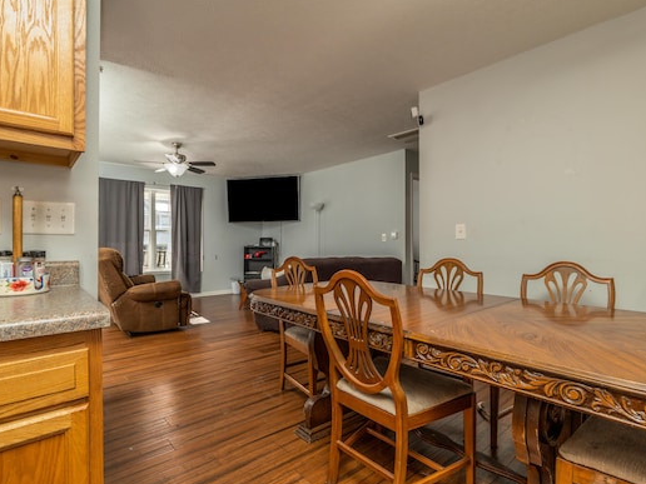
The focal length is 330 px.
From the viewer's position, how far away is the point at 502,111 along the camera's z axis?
268 centimetres

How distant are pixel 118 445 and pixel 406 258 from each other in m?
4.13

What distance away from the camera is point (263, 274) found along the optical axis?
6454 mm

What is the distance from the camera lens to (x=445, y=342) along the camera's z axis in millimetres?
1179

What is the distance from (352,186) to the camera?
19.0ft

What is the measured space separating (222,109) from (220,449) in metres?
2.93

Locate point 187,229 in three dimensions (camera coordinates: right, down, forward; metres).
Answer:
(-2.66, -0.25, 6.29)

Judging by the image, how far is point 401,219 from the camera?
502 cm

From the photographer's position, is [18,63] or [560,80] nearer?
[18,63]

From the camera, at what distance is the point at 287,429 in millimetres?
1962

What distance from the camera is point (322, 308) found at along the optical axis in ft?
4.83

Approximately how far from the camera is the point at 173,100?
3.03 meters

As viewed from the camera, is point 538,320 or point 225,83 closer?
point 538,320

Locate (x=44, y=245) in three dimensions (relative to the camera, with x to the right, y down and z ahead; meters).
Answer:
(-1.07, 0.01, 1.19)

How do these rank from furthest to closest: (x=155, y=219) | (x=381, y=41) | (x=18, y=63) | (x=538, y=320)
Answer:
(x=155, y=219) > (x=381, y=41) > (x=538, y=320) > (x=18, y=63)

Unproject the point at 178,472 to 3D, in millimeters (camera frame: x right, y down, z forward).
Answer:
(-699, 1104, 1562)

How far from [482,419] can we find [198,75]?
3171mm

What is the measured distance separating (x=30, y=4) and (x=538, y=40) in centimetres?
283

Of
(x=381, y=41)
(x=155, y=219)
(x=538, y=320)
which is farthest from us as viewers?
(x=155, y=219)

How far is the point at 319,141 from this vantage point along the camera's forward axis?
4575 mm

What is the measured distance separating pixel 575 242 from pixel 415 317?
1.59 metres

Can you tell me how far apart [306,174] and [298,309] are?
5151 mm
